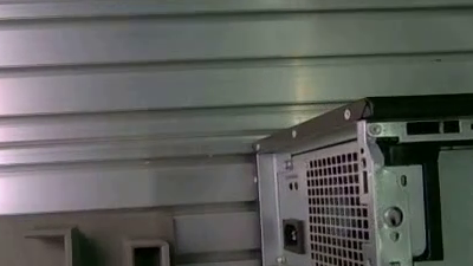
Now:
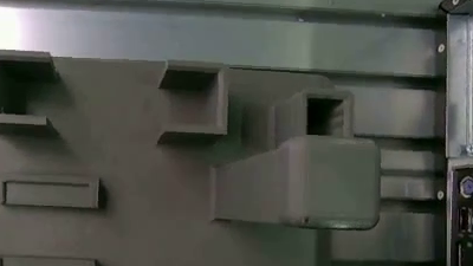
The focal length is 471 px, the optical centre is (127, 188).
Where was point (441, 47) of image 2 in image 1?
[255, 179]
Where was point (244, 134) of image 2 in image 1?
[103, 264]
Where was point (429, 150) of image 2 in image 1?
[257, 259]
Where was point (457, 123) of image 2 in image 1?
[270, 239]
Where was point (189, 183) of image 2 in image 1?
out of view
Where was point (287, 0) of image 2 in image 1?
[132, 153]
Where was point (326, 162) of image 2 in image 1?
out of view
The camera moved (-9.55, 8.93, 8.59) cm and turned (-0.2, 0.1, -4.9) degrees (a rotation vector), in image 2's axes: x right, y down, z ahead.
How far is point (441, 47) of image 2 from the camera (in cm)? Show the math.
In image 1: (255, 179)
Lens distortion: too large to triangulate
Depth by eye ≈ 29.4 cm
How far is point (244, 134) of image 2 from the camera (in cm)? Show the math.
In image 1: (103, 264)
Lens distortion: small
Without the rotation = (103, 264) rotated by (0.2, -0.1, 4.9) degrees = (96, 260)
Parallax in x = 96 − 244 = -148 px
Pixels from centre = 96 − 127 = -31 px
Depth = (focal length × move right − pixels from centre × move ahead) / parallax = (471 × (-9.55) − (-31) × 8.59) / (-148) = (-4498.05 − (-266.29)) / (-148) = -4231.76 / (-148) = 28.6 cm
